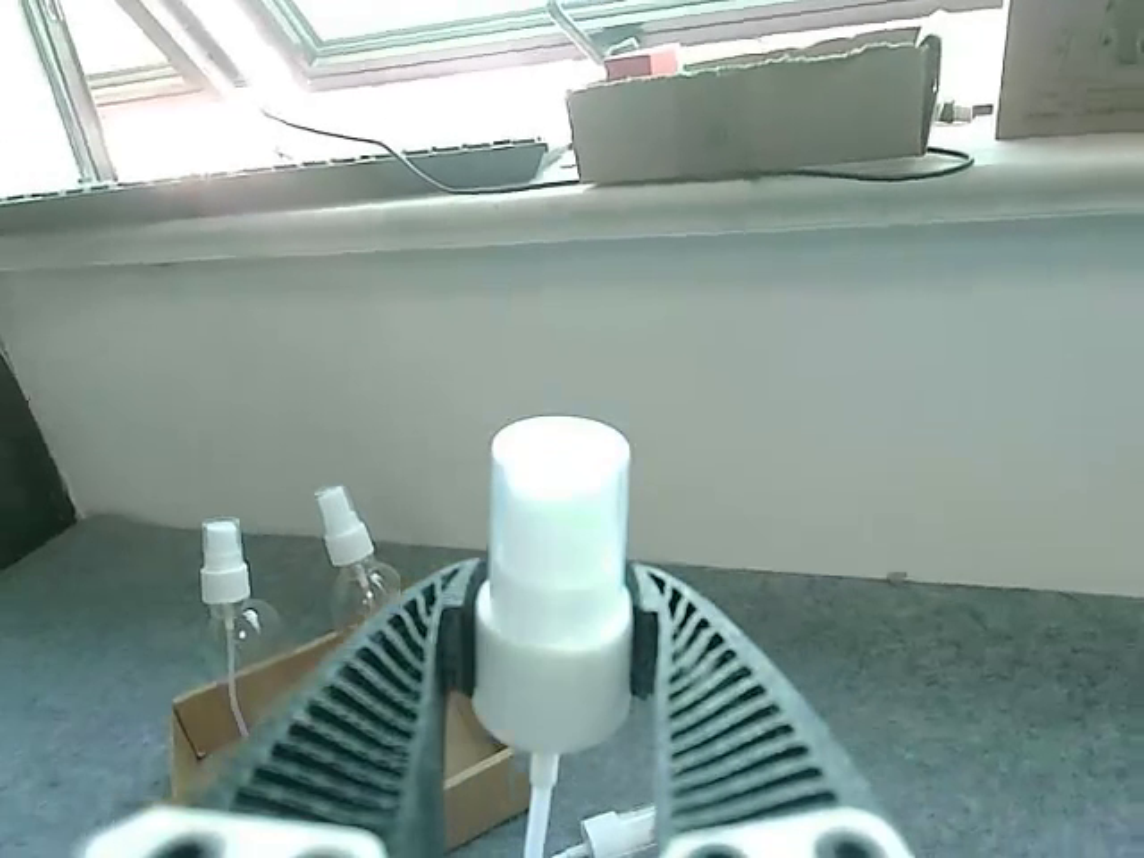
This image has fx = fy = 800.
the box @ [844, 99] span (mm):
177
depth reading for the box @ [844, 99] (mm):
370
